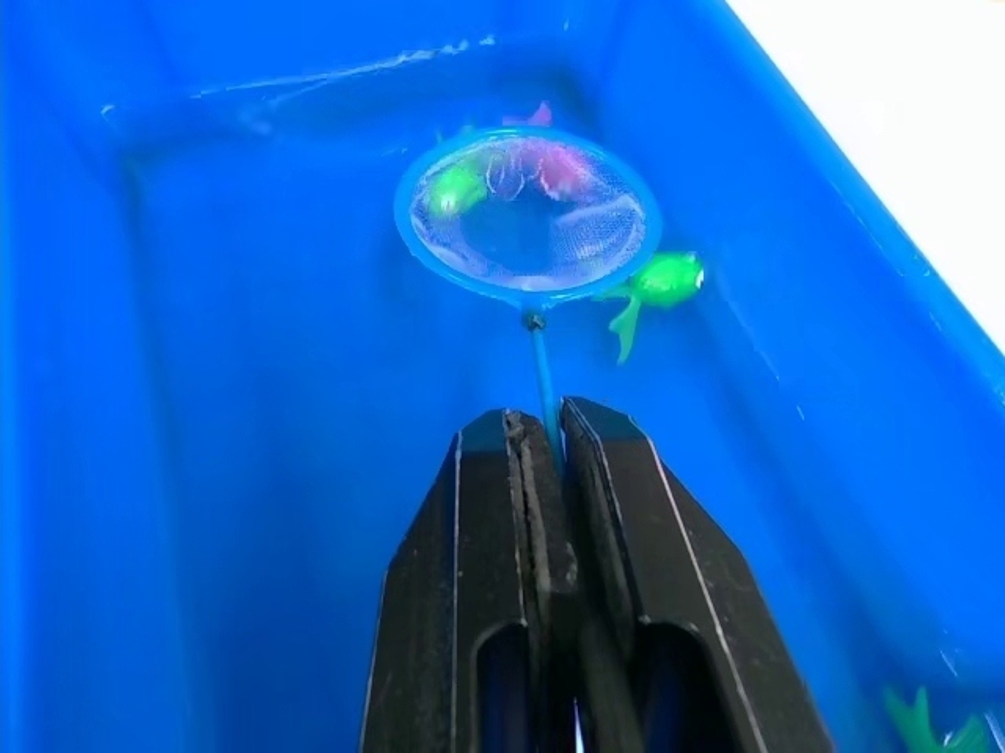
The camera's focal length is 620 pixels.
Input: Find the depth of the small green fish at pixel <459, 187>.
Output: roughly 172 millimetres
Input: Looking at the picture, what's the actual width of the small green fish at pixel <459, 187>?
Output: roughly 12 millimetres
